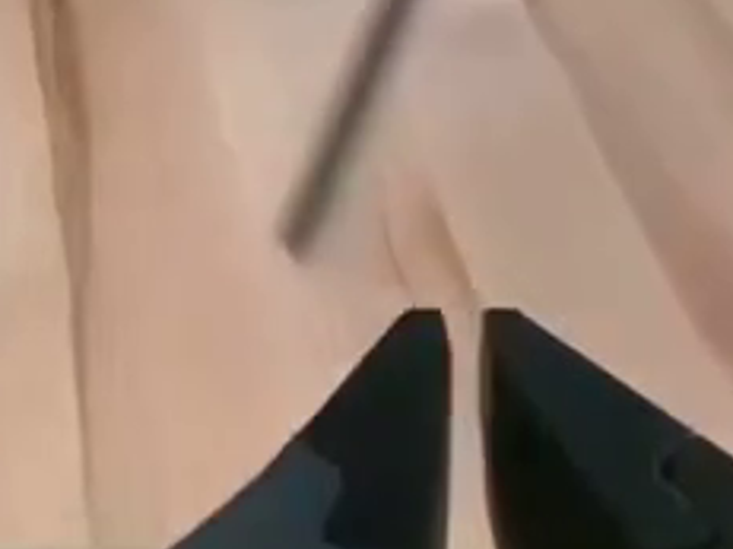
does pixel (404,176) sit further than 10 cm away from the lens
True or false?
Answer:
True
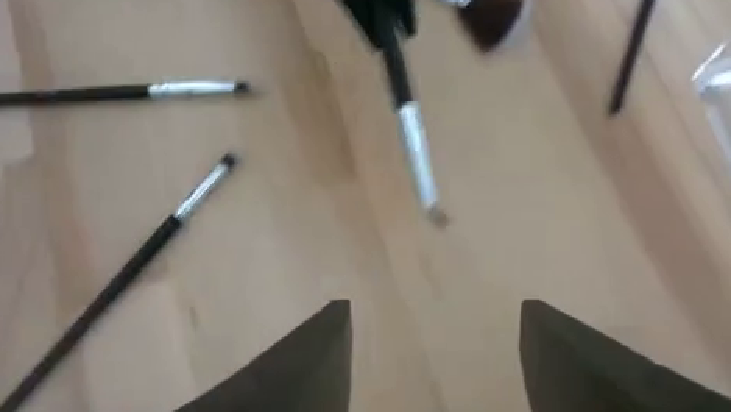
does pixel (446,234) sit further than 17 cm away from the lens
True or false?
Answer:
True
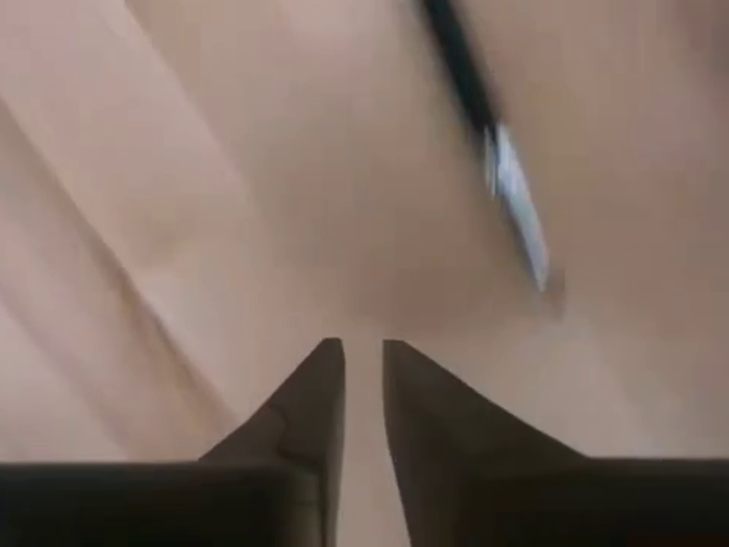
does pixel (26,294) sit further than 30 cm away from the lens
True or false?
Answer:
False
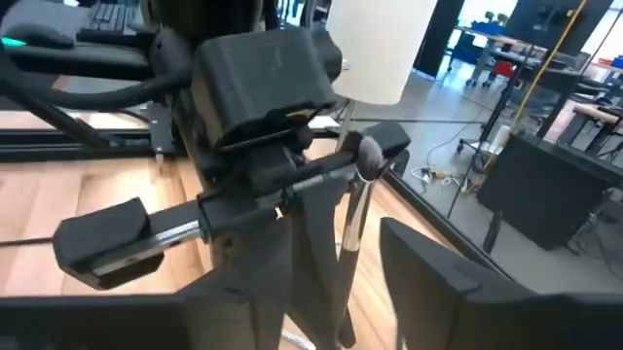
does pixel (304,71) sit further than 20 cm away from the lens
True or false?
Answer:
False
